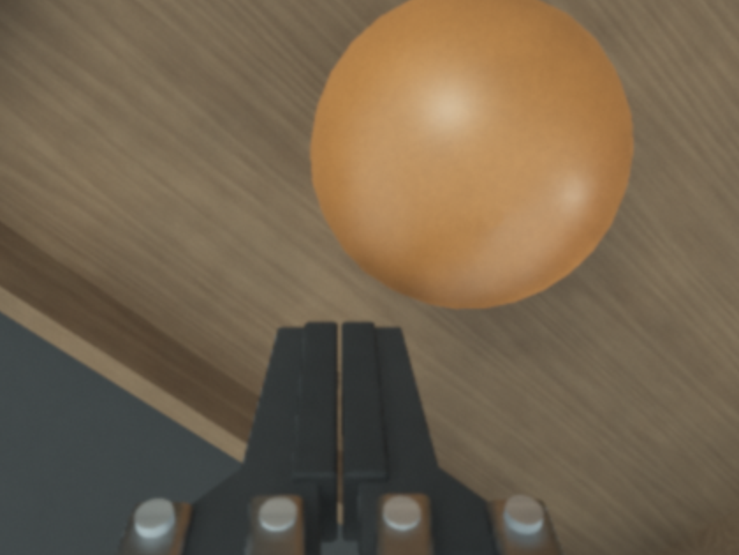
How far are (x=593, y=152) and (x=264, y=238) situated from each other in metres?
0.087

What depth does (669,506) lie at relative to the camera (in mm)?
203

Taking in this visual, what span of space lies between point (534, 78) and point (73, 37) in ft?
0.326

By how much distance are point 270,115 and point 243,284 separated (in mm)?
46

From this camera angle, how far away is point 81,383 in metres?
0.179

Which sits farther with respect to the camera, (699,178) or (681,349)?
(681,349)

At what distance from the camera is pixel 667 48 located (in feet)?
0.434

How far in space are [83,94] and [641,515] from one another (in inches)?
8.08

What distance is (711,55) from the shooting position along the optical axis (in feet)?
0.437

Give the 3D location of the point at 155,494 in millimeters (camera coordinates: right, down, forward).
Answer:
(-71, 71, 202)

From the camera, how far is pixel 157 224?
151mm

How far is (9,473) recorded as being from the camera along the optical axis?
0.197 m

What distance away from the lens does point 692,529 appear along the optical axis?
0.208 metres

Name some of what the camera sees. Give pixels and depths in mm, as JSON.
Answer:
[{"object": "ball", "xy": [472, 147], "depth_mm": 86}, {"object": "tray", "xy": [204, 231], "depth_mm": 152}]

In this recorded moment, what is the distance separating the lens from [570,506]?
0.665 feet

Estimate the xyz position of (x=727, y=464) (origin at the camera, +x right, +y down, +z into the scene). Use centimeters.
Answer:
(11.0, 5.7, 19.4)
